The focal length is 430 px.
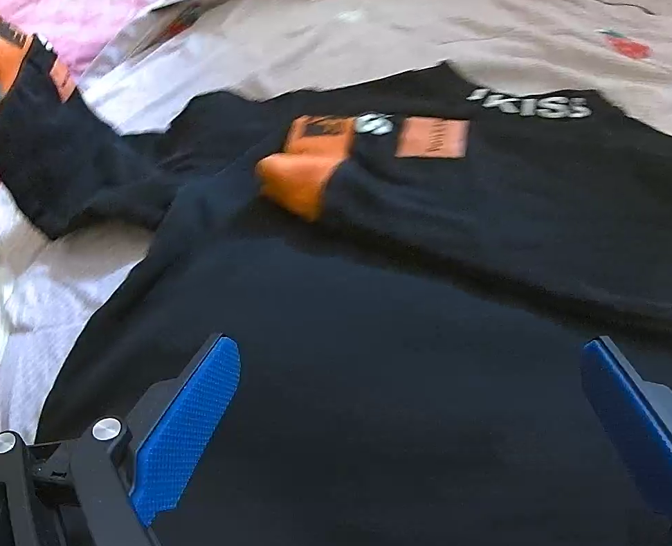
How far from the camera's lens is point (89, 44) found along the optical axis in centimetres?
48.3

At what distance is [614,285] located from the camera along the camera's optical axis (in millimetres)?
192

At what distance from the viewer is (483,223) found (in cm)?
22.6

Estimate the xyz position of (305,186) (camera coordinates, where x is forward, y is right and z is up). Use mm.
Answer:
(257, -19, 53)

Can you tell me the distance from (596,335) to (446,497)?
0.356ft

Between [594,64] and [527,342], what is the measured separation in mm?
292

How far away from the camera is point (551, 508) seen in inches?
5.64

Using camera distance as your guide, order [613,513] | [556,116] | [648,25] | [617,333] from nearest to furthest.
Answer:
[613,513], [617,333], [556,116], [648,25]

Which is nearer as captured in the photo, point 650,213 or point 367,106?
point 650,213

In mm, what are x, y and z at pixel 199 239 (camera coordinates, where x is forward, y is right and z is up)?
(262, -88, 20)

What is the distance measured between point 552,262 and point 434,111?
0.151m

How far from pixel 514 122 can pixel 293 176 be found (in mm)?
164

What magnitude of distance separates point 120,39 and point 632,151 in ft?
2.019

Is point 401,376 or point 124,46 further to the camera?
point 124,46

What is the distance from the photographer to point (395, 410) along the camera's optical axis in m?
0.182

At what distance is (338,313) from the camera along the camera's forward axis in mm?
217

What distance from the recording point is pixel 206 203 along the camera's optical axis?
0.898 ft

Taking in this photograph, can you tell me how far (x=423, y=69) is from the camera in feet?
1.051

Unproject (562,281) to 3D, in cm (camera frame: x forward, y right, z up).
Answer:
(19.9, 11.7, -0.7)

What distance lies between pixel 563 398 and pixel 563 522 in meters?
0.059

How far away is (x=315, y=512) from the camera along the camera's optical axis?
0.536 feet

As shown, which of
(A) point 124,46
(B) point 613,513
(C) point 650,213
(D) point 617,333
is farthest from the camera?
(A) point 124,46

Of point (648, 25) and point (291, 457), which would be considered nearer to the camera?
point (291, 457)
